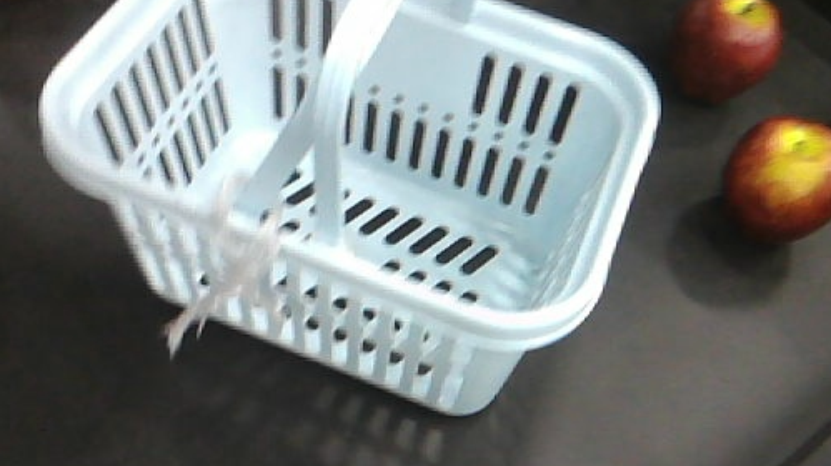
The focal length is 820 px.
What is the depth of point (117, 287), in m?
0.511
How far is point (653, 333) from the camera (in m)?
0.533
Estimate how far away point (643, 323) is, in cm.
53.6
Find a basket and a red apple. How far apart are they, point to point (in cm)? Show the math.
Basket: at (442, 143), depth ≈ 55.4 cm
Red apple: at (790, 168), depth ≈ 51.5 cm
Offset across the image ≈ 21.9 cm
Depth offset = 55.4 − 51.5 = 3.9 cm
Straight-line distance = √(offset across the image² + depth offset²) = √(21.9² + 3.9²) = 22.2 cm
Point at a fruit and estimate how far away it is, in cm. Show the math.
Position in the image: (730, 35)
Edges: (673, 43), (781, 43)
Size in the image = 781 − 673 = 108 px
Physical size ≈ 7.4 cm
Depth = focal length × physical size ÷ size in the image = 820 × 7.4 ÷ 108 = 56.2 cm
